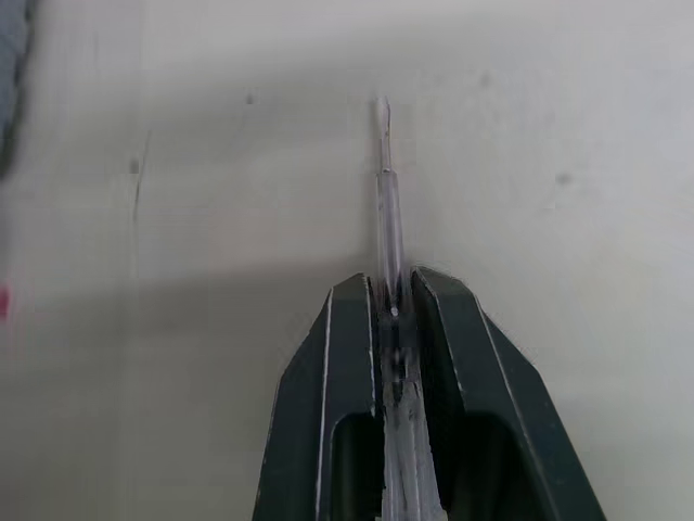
Measured from the camera, the spot at x=91, y=59 is 13.1 centimeters away.
The spot at x=429, y=90 sits 11.4 centimeters from the camera.
Measured from the camera, the spot at x=323, y=333 is 7.1 centimeters away.
The camera is separated from the spot at x=462, y=100 by 11.2 centimeters.
Between the spot at x=74, y=116 and the spot at x=361, y=360, the one closer to the camera is the spot at x=361, y=360.
From the lens, the spot at x=324, y=389 is about 6.3 centimeters away.
The 3D distance between the spot at x=74, y=116 and the spot at x=324, y=389 comes to 11.7 centimeters.
